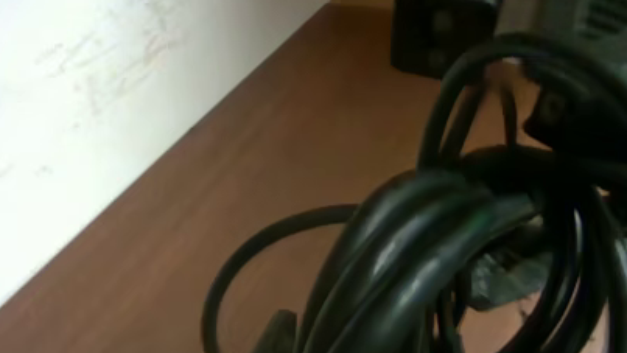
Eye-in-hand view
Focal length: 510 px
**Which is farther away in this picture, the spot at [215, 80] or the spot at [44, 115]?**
The spot at [215, 80].

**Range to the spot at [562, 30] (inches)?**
4.4 inches.

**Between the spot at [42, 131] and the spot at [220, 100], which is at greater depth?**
The spot at [220, 100].

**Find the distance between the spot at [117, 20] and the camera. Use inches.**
23.2 inches.

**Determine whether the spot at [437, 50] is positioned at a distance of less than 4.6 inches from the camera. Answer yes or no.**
No.

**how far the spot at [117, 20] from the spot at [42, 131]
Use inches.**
6.1 inches.

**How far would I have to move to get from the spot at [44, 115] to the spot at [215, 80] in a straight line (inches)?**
10.8 inches.

